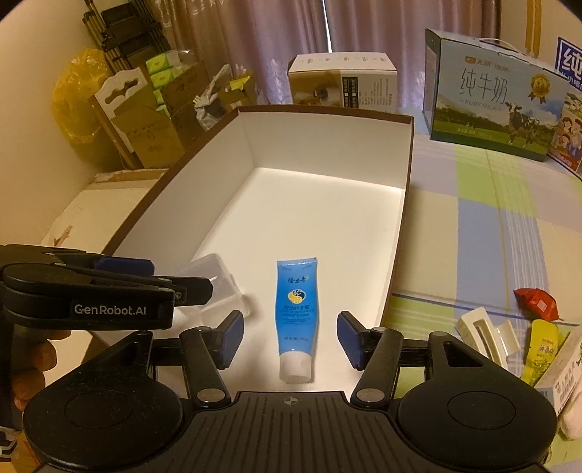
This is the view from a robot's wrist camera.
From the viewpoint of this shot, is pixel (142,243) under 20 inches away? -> Yep.
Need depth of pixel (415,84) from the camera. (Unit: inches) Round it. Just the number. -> 43
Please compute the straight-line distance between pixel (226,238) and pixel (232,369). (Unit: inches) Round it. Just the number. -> 7
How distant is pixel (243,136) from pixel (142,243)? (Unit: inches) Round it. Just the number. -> 9
